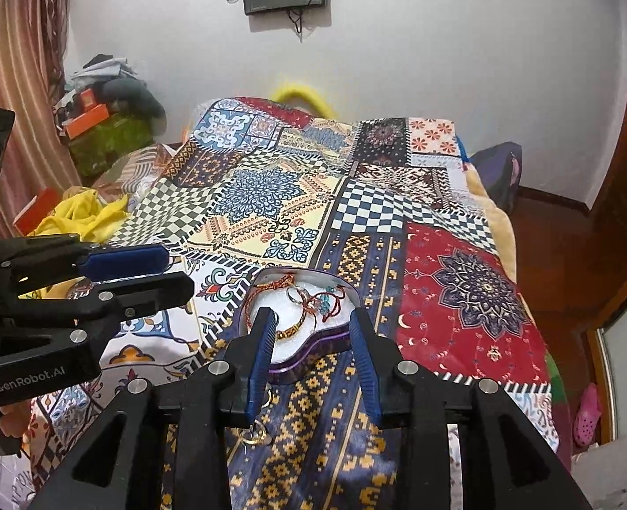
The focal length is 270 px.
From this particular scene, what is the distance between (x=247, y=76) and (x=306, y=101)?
356 millimetres

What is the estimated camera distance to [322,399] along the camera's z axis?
0.576 feet

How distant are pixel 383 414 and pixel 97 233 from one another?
64.6 centimetres

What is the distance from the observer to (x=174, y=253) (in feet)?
1.007

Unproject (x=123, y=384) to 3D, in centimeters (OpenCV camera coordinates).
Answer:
(-15.4, 10.7, 16.5)

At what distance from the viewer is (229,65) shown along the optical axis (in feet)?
3.811

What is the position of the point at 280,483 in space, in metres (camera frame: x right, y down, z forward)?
(-0.020, 0.149, 0.131)

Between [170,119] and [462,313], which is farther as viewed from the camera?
[170,119]

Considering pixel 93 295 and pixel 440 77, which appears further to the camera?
pixel 440 77

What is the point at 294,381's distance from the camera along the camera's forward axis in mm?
192

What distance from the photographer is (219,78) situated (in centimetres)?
122.0

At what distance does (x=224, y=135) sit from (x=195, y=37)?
1097 millimetres

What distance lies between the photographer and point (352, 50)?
102.9 cm

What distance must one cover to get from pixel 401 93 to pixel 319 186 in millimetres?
1130

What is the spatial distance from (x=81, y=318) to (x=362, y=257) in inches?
9.81

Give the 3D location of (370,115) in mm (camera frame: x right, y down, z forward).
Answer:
(299, -719, 1262)

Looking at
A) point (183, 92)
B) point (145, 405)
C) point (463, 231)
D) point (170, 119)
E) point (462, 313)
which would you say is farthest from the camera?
point (170, 119)

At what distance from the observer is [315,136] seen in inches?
26.13

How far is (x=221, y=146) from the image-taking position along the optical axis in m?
0.575

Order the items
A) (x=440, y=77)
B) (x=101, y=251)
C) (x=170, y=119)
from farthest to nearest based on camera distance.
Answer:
(x=170, y=119)
(x=440, y=77)
(x=101, y=251)

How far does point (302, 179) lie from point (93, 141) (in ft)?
4.979

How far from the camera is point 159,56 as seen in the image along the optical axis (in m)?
1.110
